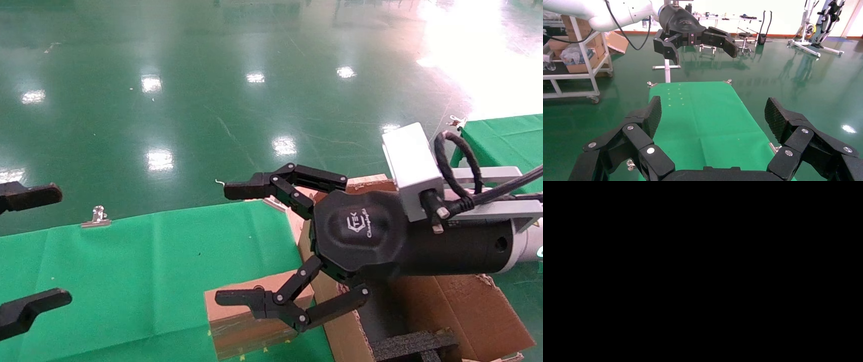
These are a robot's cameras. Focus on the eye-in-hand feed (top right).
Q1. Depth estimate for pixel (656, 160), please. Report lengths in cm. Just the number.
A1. 7.8

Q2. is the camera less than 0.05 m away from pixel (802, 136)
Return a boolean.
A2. False

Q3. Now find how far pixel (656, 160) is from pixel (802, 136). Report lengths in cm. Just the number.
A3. 8.3

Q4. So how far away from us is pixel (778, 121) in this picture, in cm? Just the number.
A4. 12.5

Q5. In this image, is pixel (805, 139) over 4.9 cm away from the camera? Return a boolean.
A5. True

